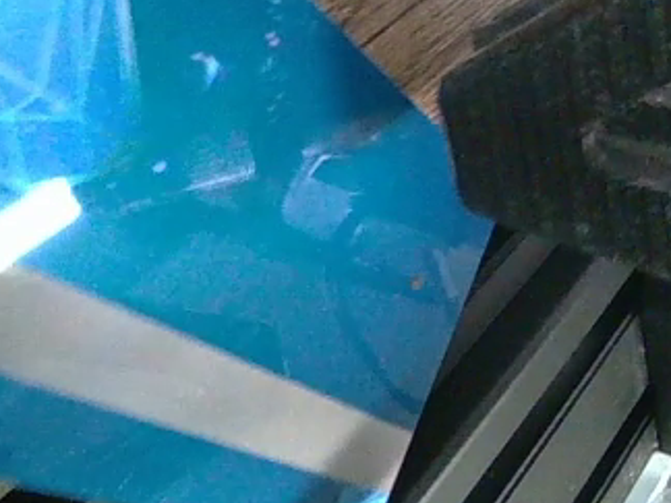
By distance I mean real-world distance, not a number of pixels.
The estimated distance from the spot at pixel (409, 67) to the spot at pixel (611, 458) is 0.103 meters.
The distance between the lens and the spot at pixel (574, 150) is 0.073 meters.
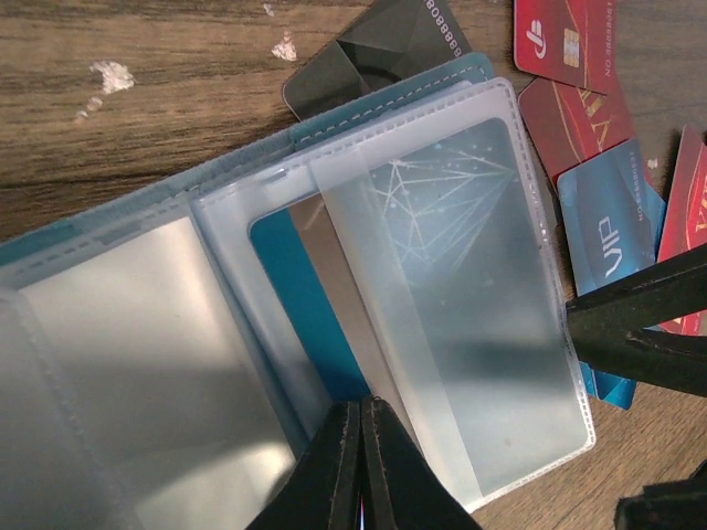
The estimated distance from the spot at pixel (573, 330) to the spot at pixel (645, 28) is 0.137 meters.
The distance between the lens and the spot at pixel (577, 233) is 0.144 meters.
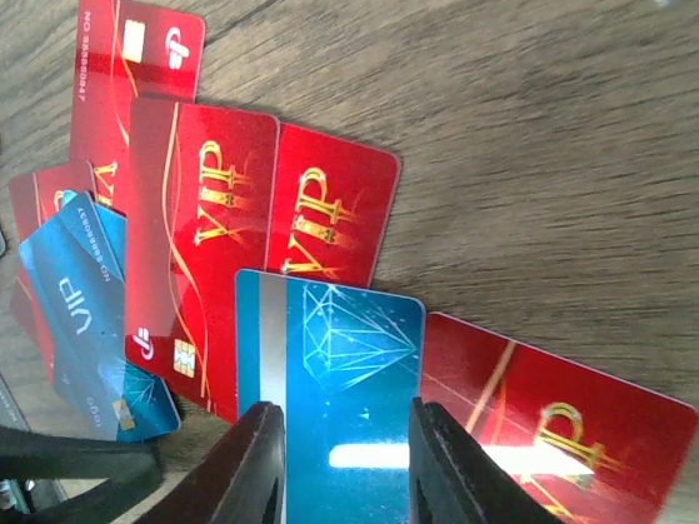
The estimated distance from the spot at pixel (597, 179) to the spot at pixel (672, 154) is 0.012 meters.
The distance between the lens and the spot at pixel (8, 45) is 0.173 meters.
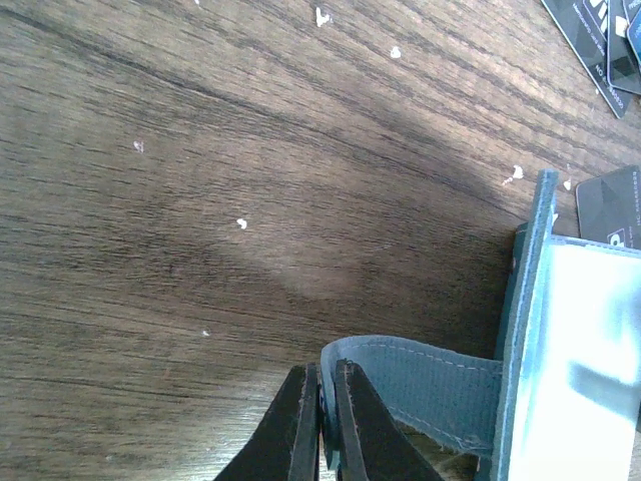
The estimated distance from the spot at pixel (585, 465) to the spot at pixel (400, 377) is 0.107 meters.
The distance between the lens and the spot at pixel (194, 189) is 0.097 meters.
